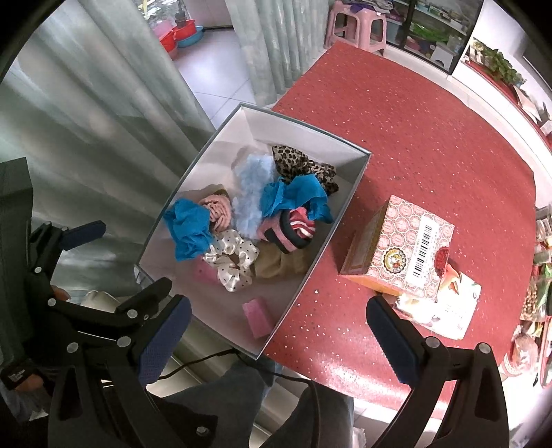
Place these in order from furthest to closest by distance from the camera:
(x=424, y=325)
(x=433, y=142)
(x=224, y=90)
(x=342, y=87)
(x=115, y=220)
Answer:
(x=224, y=90)
(x=115, y=220)
(x=342, y=87)
(x=433, y=142)
(x=424, y=325)

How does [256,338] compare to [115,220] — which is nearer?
[256,338]

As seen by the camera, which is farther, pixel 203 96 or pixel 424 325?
pixel 203 96

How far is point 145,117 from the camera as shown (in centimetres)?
44.7

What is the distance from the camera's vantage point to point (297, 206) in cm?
24.6

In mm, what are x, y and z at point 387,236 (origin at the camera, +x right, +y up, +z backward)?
(91, -1, -160)

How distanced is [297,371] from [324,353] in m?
0.05

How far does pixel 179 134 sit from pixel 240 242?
0.53m

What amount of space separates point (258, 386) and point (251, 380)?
0.071 ft

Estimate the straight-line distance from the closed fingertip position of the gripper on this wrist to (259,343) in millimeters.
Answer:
129

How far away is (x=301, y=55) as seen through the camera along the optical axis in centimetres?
85.1

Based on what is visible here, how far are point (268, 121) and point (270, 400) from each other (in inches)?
28.10

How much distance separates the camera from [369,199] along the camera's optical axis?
1.029 ft

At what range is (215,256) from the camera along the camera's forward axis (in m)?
0.28

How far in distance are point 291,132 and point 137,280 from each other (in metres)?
1.03

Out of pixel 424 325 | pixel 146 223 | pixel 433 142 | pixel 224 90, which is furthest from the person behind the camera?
pixel 224 90

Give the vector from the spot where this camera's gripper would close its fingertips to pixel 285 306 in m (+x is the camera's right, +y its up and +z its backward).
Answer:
(0.009, -0.066, -0.167)

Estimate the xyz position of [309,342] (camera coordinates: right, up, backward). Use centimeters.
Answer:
(4.6, -15.8, -28.5)

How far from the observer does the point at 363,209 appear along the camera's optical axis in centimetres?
31.2

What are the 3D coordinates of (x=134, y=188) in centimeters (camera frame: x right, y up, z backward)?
(-46.3, 15.4, -56.3)

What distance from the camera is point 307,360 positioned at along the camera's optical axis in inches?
10.99

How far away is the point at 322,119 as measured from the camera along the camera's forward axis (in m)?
0.35

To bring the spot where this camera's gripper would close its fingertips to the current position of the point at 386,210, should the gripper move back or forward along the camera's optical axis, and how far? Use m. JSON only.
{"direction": "forward", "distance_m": 0.037}

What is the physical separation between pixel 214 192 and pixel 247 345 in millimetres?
234

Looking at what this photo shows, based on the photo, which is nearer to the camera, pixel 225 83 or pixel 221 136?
pixel 221 136

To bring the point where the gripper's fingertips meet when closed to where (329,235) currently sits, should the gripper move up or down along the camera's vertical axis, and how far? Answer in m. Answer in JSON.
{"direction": "up", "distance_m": 0.036}

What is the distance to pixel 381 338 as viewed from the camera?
87 millimetres
